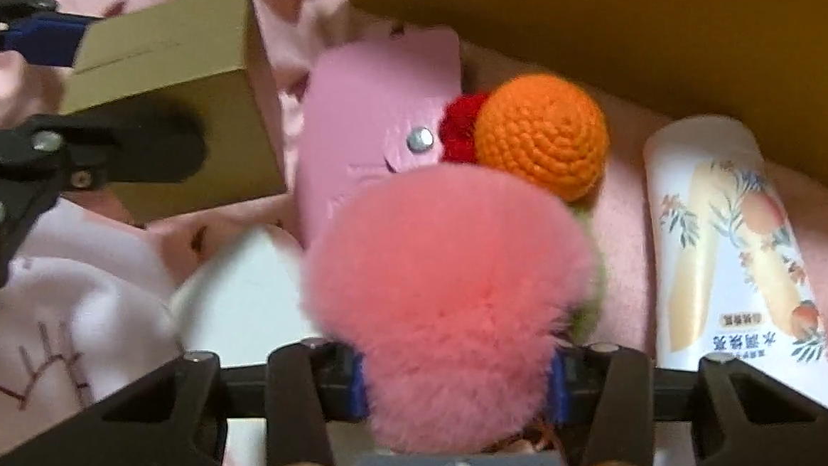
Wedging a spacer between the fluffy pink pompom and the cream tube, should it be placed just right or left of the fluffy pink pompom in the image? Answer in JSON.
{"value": "right"}

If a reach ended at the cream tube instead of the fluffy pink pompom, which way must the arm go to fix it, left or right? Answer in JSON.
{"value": "left"}

